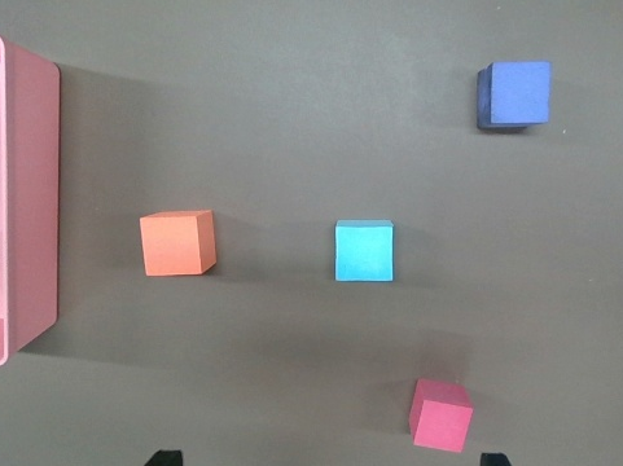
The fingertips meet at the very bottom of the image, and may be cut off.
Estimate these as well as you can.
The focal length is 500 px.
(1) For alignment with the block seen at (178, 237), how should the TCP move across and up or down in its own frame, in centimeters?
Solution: Move 18.6 cm to the left and 6.9 cm up.
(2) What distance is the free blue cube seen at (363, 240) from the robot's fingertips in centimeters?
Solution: It's 38.0 cm.
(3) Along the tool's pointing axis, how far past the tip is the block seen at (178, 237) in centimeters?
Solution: Approx. 36.7 cm.
